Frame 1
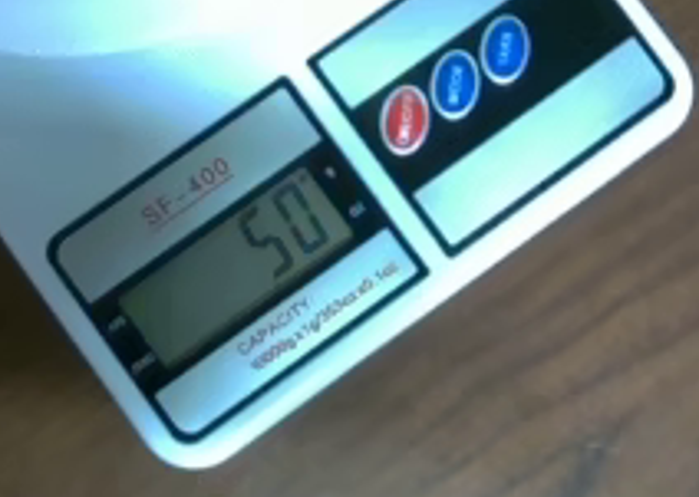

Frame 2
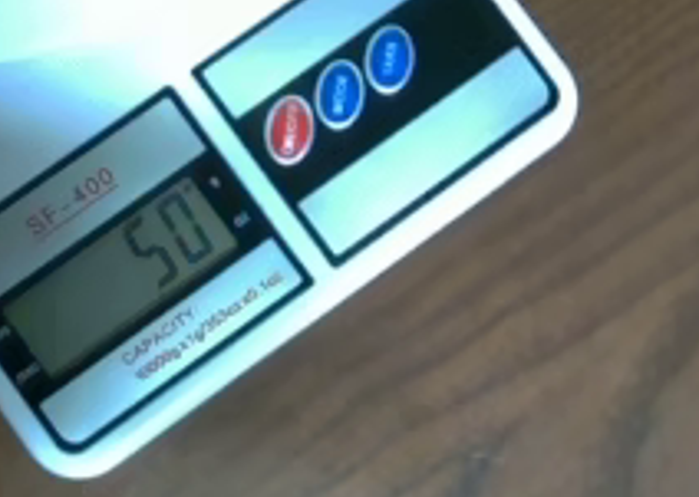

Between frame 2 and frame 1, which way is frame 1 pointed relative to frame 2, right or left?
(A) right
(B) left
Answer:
B
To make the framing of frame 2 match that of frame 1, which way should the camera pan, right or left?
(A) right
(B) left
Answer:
B
